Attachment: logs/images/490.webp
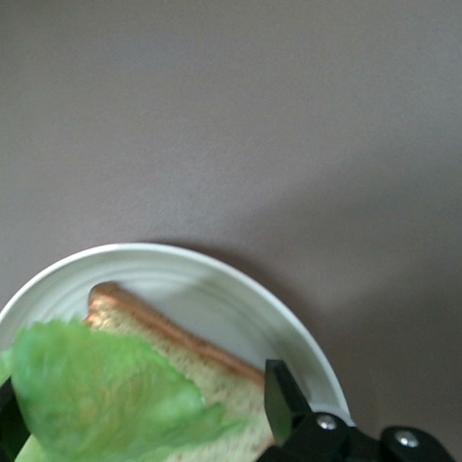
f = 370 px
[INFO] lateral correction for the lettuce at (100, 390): left 1.9 cm
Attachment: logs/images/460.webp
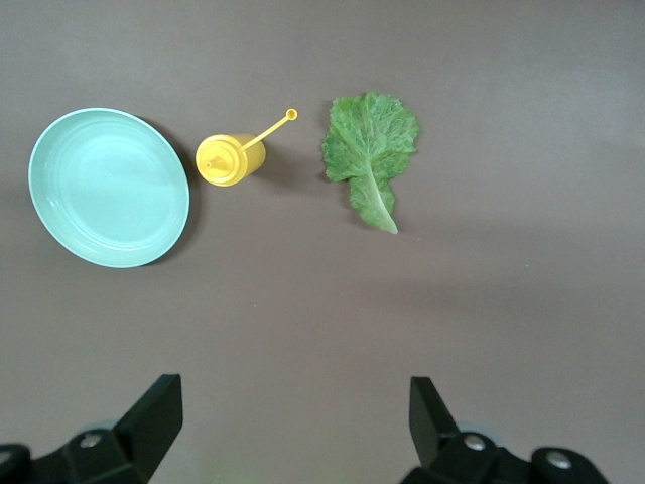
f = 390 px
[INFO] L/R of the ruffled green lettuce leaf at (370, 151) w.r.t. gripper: right
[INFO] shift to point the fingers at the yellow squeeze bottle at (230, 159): left 7.2 cm, up 11.2 cm
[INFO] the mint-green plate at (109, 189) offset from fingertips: left 26.2 cm, up 9.0 cm, forward 34.7 cm
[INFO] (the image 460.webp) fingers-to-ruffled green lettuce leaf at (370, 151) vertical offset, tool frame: up 13.4 cm
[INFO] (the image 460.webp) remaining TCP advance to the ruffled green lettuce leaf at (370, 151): 32.2 cm
